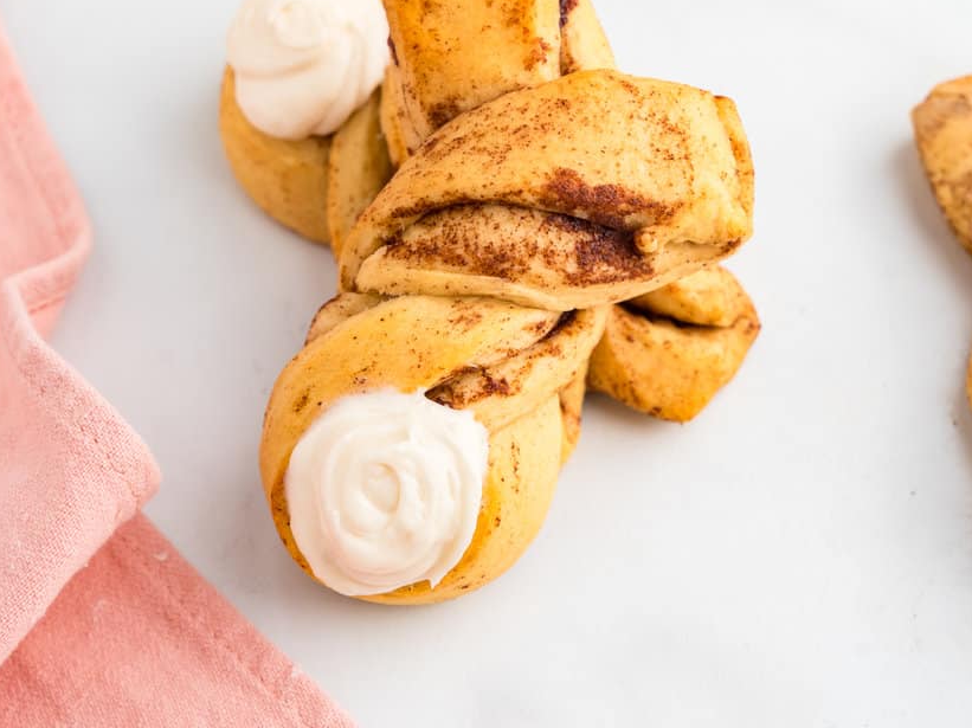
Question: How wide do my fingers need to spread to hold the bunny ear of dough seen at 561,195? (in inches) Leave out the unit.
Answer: 1.5

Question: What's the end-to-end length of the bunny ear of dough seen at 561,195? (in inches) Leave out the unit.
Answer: 2.8

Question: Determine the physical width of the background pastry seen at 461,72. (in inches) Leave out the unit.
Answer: 2.6

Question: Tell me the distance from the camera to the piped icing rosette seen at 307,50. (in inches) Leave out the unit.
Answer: 17.4

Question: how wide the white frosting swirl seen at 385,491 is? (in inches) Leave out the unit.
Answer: 1.5

